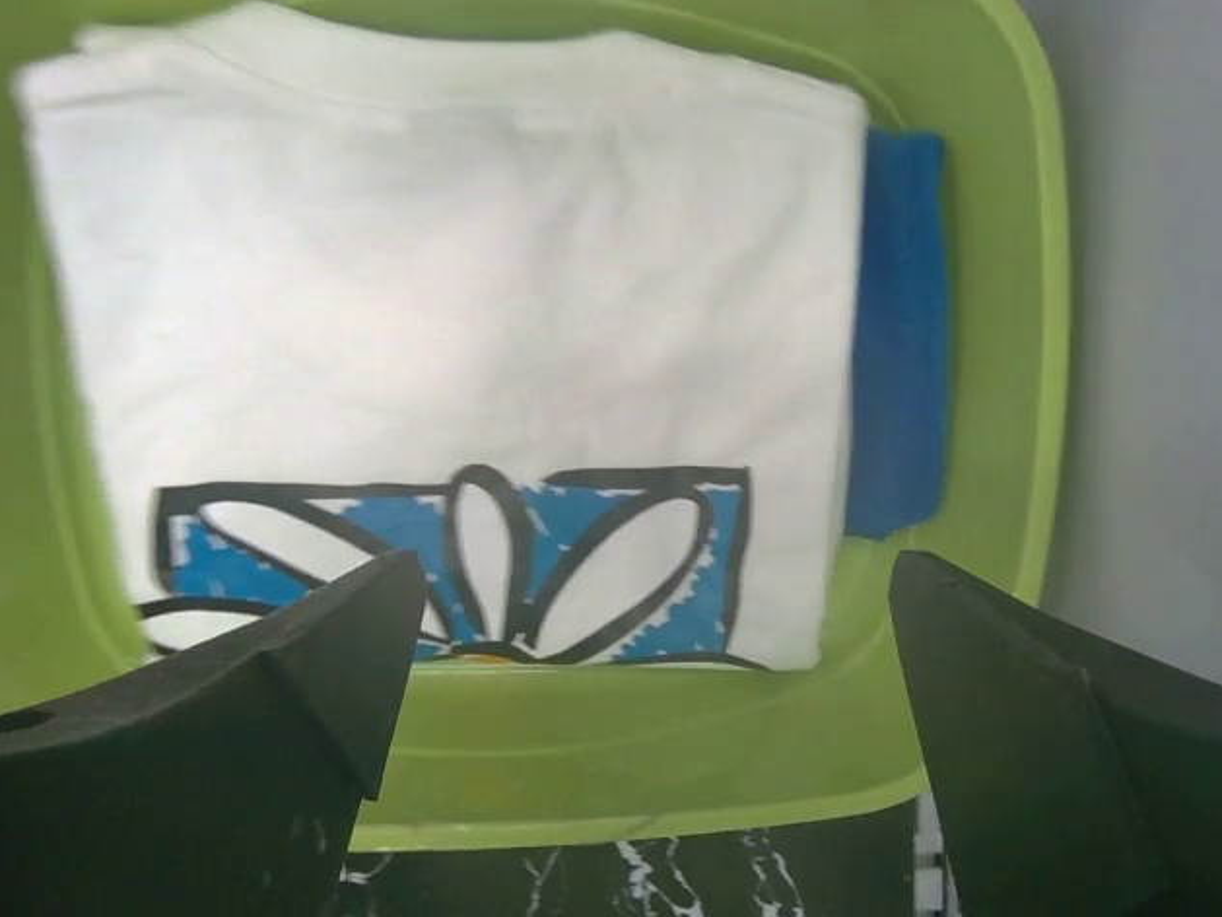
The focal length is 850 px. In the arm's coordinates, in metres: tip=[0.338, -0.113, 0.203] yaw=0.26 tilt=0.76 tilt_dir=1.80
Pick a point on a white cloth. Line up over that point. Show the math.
White cloth: at (434, 257)
Going straight down, the gripper lands at: (641, 462)
Gap right in the picture: about -0.068 m
Gap up in the picture: about 0.070 m
Picture right, in the arm's axes = (cos(yaw), sin(yaw)) = (cos(0.26), sin(0.26)) = (0.966, 0.257)
Picture up, in the arm's axes = (-sin(yaw), cos(yaw)) = (-0.257, 0.966)
Move = gap right * picture right + gap up * picture up = -0.068 * (0.966, 0.257) + 0.070 * (-0.257, 0.966) = (-0.084, 0.050) m
Goal = tip + move = (0.338, -0.113) + (-0.084, 0.050) = (0.254, -0.063) m
Distance to move = sqrt((-0.084)^2 + 0.050^2) = 0.098 m
Already lined up (within 0.02 m)? 0.098 >= 0.02, so no
